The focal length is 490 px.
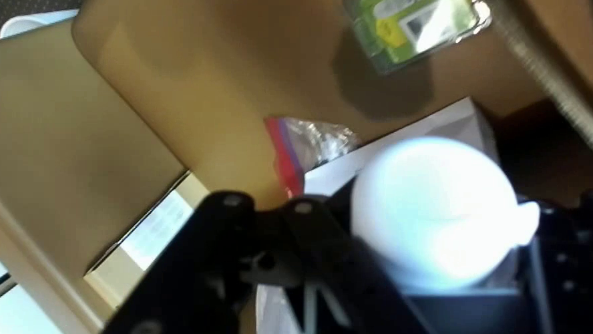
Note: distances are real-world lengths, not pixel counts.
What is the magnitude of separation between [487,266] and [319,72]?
0.482 metres

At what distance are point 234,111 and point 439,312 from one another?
58.8 centimetres

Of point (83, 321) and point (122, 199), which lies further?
point (122, 199)

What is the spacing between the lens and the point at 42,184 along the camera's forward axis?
0.666 m

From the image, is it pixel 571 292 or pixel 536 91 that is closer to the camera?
pixel 571 292

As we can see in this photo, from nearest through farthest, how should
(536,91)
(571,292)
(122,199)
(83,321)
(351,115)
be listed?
(571,292)
(536,91)
(351,115)
(83,321)
(122,199)

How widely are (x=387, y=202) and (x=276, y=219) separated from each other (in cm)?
2.7

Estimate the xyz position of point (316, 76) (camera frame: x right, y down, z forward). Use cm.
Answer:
(2.3, -10.7, 57.2)

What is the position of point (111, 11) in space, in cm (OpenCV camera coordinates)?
(-25.7, -21.8, 67.6)

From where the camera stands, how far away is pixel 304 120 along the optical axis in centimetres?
61.2

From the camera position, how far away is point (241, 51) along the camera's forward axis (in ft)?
1.967

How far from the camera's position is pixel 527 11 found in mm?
265

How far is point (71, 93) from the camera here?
0.740 meters

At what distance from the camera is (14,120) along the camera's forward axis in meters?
0.672

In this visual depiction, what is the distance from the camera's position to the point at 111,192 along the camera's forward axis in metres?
0.728

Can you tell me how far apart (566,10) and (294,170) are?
42.2 centimetres

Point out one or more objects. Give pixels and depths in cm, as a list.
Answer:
- green package (414,9): 47.2 cm

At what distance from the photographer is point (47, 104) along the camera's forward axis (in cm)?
70.9
